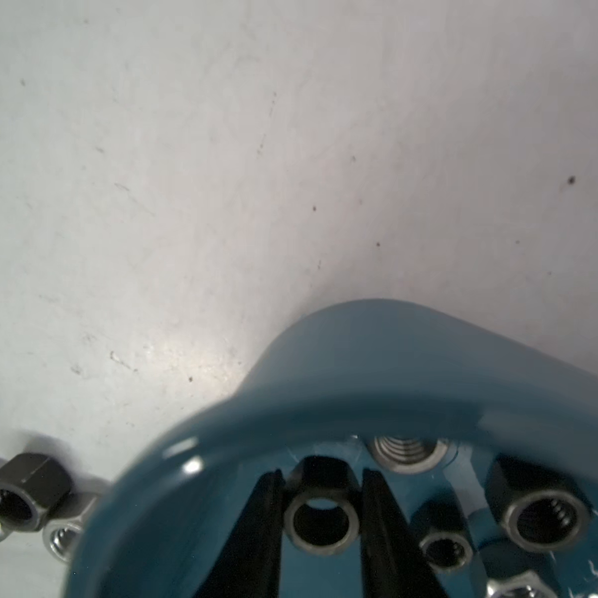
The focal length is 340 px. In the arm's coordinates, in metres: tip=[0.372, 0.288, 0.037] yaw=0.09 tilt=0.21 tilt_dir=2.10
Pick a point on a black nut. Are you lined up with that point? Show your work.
Black nut: at (321, 512)
Spot straight below the gripper: (328, 490)
Gap right in the image ≈ -0.003 m
Gap up in the image ≈ -0.006 m
Image right, in the arm's axes = (cos(yaw), sin(yaw)) = (cos(0.09), sin(0.09)) = (0.996, 0.090)
Image up, in the arm's axes = (-sin(yaw), cos(yaw)) = (-0.090, 0.996)
Move = gap right · image right + gap up · image up = -0.003 · (0.996, 0.090) + (-0.006) · (-0.090, 0.996) = (-0.002, -0.006) m
Goal = tip + move = (0.372, 0.288) + (-0.002, -0.006) = (0.370, 0.282) m
Distance to move = √((-0.002)² + (-0.006)²) = 0.006 m
Lined up (within 0.02 m)? 0.006 < 0.02, so yes
